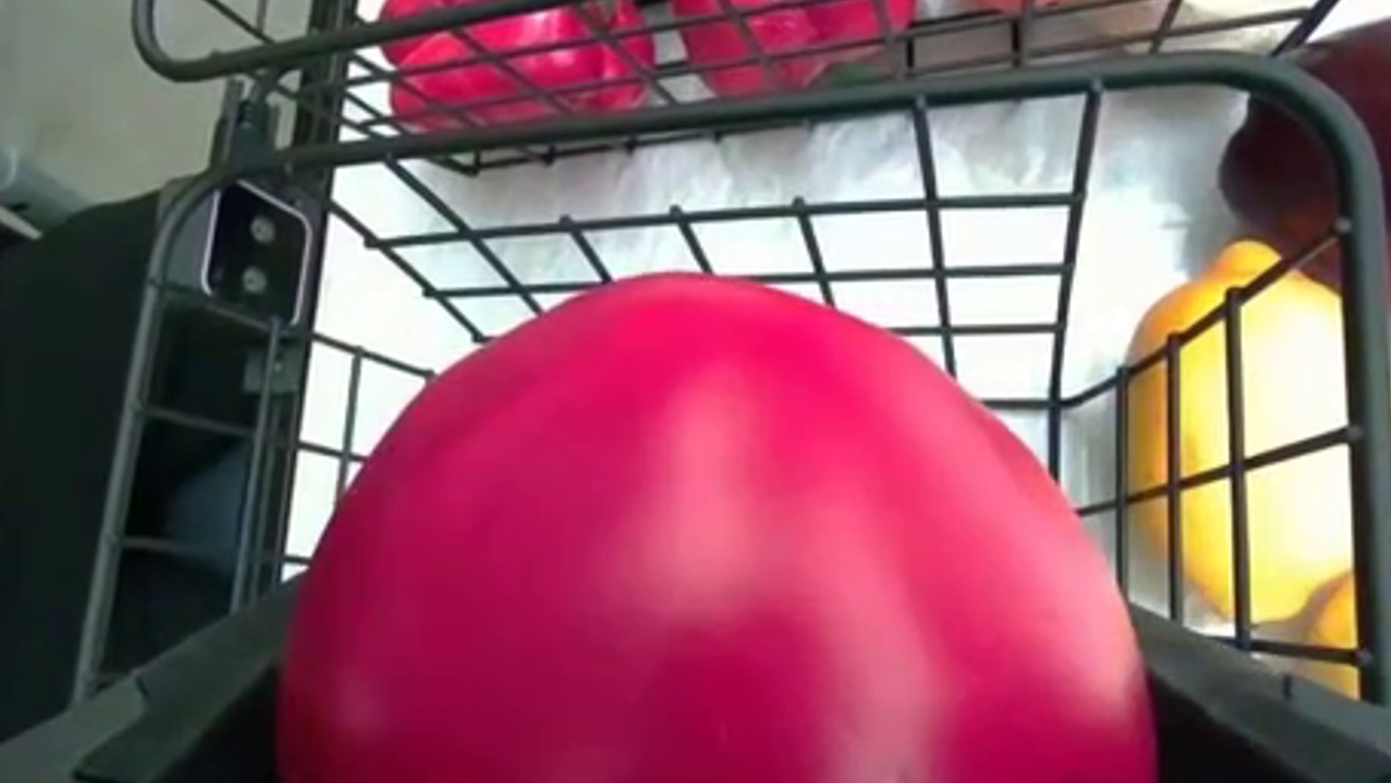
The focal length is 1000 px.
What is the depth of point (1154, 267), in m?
0.258
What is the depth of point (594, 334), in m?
0.073
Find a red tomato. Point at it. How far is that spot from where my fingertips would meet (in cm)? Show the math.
Where the fingertips would meet: at (679, 599), depth ≈ 10.9 cm
Red tomato: at (713, 720), depth ≈ 5.9 cm
Ahead = object depth - fingertip depth = 5.9 - 10.9 = -5.0 cm
Right of the fingertips ≈ -0.3 cm
Down from the fingertips ≈ -0.1 cm
Distance = sqrt(ahead^2 + right^2 + down^2) = sqrt((-5.0)^2 + (-0.3)^2 + (-0.1)^2) = 5.0 cm
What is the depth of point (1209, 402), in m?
0.208
